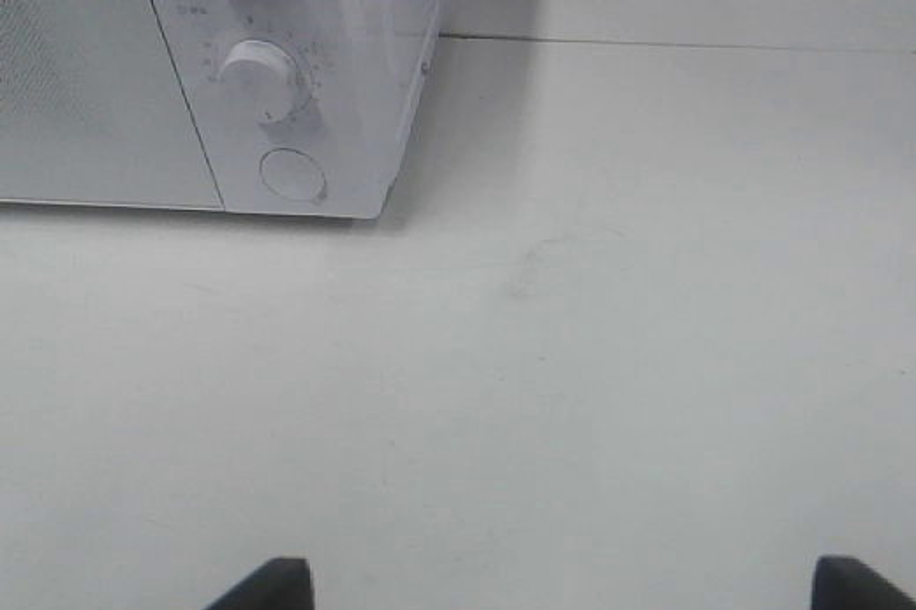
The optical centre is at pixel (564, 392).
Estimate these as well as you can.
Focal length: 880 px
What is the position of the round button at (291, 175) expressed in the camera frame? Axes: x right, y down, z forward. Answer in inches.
(-6.1, -4.8, 19.6)
